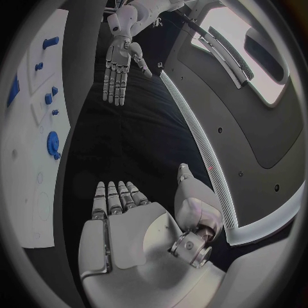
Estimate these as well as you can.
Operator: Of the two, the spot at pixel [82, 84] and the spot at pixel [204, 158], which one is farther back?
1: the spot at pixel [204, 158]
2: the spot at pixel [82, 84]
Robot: 1
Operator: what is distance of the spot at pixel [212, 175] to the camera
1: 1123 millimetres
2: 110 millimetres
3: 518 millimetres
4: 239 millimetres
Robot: 1
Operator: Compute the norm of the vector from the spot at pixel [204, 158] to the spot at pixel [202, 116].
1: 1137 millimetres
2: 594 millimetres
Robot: 2
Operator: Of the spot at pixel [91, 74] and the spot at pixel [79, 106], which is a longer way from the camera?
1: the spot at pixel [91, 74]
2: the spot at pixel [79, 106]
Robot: 1
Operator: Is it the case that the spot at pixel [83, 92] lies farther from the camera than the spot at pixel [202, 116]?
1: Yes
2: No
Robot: 2
